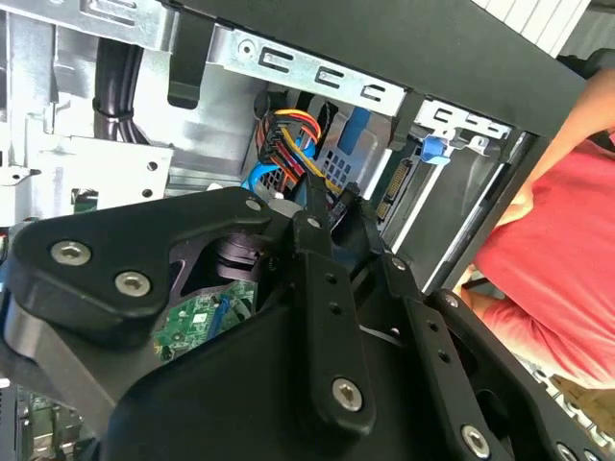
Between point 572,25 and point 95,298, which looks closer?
point 95,298

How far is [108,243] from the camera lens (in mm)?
74

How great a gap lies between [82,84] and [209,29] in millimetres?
182

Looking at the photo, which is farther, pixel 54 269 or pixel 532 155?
pixel 532 155

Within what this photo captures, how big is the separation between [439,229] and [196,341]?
0.29m

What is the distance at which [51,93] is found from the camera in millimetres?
103

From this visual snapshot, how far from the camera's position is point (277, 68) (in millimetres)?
122

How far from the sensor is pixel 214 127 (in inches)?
11.98

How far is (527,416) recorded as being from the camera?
0.08 metres

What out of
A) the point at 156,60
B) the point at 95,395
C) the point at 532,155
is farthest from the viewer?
the point at 156,60

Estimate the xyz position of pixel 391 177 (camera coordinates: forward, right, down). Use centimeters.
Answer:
(21.3, 4.8, -2.9)

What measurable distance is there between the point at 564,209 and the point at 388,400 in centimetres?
79.0

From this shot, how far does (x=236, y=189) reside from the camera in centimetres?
11.5

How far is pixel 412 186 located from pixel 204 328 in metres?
0.29

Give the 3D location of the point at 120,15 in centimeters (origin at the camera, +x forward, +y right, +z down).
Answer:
(9.4, -4.6, -5.3)

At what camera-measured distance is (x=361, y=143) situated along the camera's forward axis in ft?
0.72

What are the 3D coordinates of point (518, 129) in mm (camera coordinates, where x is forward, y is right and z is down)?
(210, 118, -55)

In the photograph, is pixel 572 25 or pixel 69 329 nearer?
pixel 69 329

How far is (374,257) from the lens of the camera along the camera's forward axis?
4.99 inches

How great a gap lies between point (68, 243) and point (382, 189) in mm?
173

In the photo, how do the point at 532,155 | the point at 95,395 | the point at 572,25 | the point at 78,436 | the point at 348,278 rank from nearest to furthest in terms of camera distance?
the point at 95,395 < the point at 348,278 < the point at 532,155 < the point at 78,436 < the point at 572,25

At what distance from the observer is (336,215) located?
153mm
